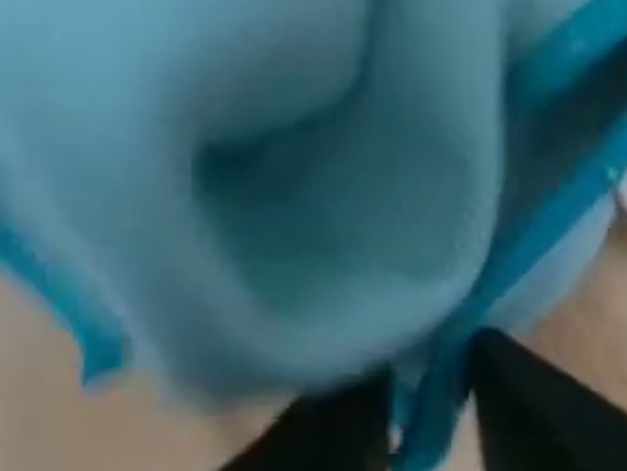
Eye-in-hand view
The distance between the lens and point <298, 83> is 0.092 m.
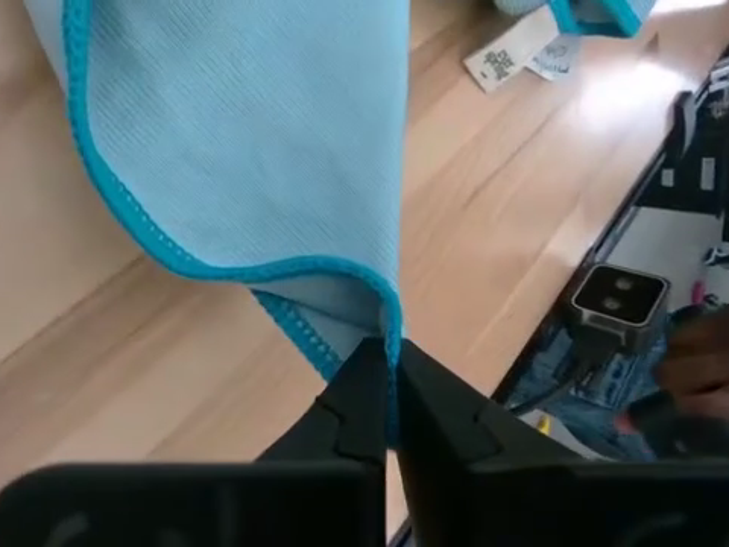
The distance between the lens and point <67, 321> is 0.109 m.
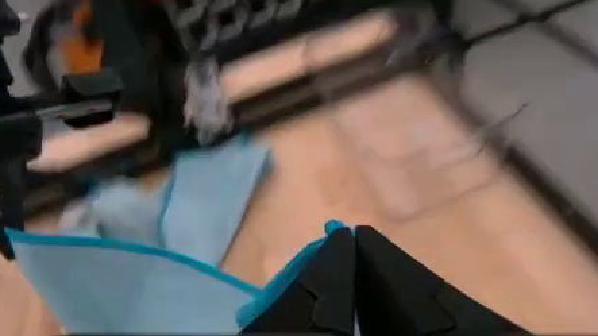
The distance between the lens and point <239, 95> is 0.683 m.
